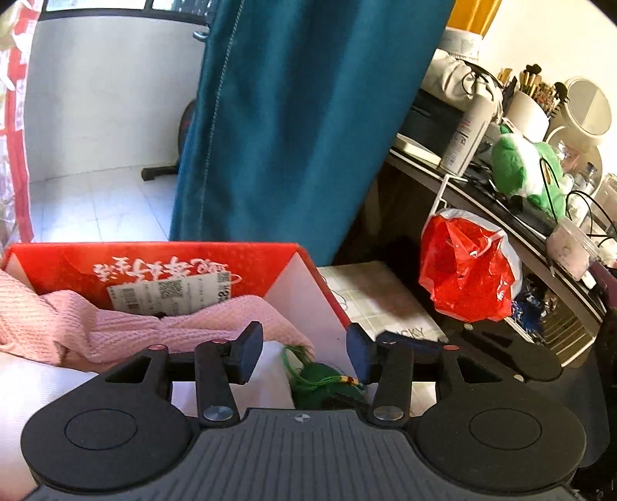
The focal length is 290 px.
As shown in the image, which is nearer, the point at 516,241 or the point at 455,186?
the point at 516,241

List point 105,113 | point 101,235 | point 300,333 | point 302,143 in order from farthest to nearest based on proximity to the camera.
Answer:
point 105,113 → point 101,235 → point 302,143 → point 300,333

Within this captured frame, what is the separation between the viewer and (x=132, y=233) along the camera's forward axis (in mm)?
1141

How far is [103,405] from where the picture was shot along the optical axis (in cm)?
5.3

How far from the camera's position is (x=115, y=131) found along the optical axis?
136.3 centimetres

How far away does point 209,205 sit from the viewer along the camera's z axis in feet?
1.220

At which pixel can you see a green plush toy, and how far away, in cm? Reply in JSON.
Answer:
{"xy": [525, 166], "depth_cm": 36.3}

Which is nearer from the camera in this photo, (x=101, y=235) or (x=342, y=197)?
(x=342, y=197)

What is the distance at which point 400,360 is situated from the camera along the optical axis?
86 mm

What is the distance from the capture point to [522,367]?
136 mm

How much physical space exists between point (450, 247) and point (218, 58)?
1.107ft

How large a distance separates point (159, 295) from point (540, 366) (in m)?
0.331

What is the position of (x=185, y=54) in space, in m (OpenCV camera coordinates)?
(-0.709, -1.235, 1.301)

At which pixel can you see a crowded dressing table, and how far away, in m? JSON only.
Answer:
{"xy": [501, 200], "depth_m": 0.414}

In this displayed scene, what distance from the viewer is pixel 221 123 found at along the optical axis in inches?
11.82

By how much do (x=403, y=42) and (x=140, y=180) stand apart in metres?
1.676

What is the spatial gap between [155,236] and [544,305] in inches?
54.00

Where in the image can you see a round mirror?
(588, 106)

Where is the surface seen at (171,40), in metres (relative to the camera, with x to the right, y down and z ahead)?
(-0.776, -1.293, 1.189)

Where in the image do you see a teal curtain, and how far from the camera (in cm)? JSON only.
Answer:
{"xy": [293, 127], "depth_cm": 32.9}

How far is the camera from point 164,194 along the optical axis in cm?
146.7
